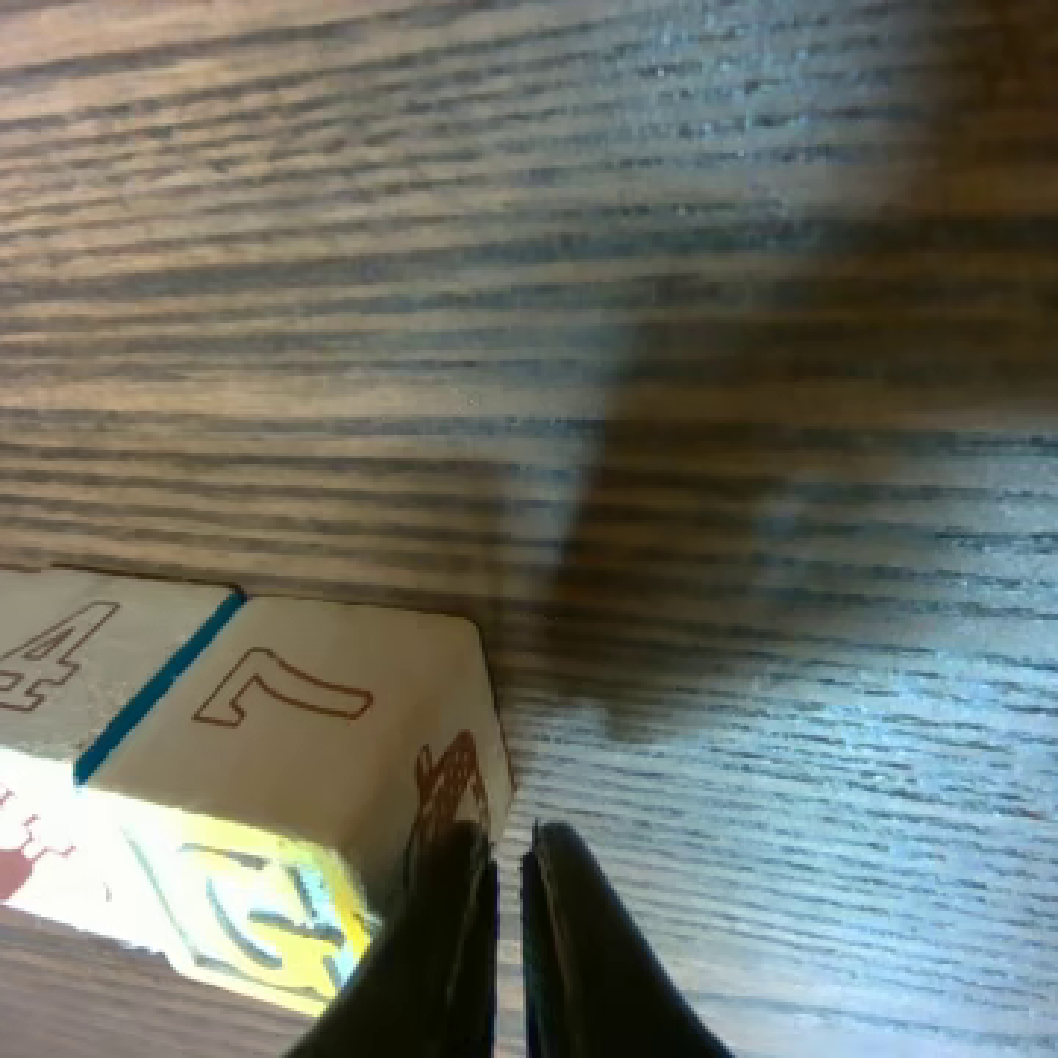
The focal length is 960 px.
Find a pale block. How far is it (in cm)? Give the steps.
Position in the image: (312, 750)
Opposite edges: (174, 916), (467, 623)
Apparent size = √((467 - 174)² + (916 - 623)²) = 414 px
True size ≈ 4.0 cm
Distance = focal length × true size / apparent size = 960 × 4.0 / 414 = 9.3 cm
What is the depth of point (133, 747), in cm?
9.0
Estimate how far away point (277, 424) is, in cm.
9.5
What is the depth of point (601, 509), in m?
0.087
